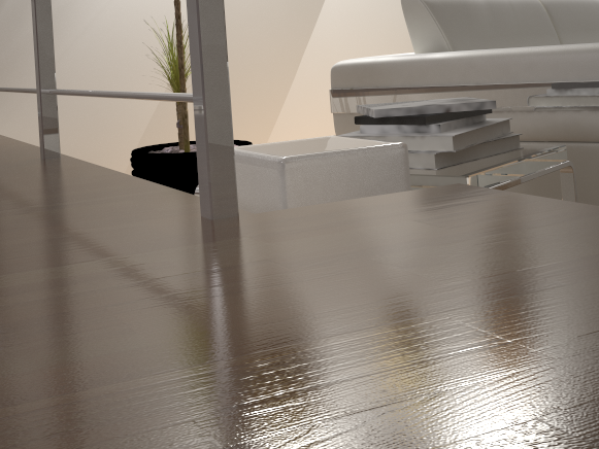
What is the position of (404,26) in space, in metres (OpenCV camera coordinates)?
(0.44, -0.81, 3.69)

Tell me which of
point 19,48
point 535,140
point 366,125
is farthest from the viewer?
point 19,48

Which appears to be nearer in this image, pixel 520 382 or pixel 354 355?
pixel 520 382

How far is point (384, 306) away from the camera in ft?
1.90

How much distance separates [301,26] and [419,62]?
1402 mm

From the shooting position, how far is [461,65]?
2.08 meters

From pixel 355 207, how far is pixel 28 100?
2.35 metres

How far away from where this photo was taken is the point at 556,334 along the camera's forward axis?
515 millimetres

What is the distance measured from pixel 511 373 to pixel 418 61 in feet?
5.75

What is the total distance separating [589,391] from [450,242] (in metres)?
0.31

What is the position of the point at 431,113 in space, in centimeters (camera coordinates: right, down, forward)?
(23, -19, 159)

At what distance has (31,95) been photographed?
302cm

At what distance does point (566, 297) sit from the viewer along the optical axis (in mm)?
580

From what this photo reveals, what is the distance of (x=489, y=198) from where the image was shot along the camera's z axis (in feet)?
3.03

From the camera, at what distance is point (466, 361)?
480 mm

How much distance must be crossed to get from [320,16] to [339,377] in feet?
10.4

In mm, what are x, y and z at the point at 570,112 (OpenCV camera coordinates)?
(572, -238, 1955)

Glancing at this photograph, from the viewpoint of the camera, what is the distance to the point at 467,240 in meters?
0.75

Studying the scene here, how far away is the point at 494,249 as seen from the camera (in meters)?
0.71

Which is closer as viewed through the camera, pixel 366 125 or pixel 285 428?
pixel 285 428

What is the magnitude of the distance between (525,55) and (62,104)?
5.58 ft

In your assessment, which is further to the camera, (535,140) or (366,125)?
(535,140)

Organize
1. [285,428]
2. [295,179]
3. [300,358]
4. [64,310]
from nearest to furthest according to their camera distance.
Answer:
[285,428] < [300,358] < [64,310] < [295,179]
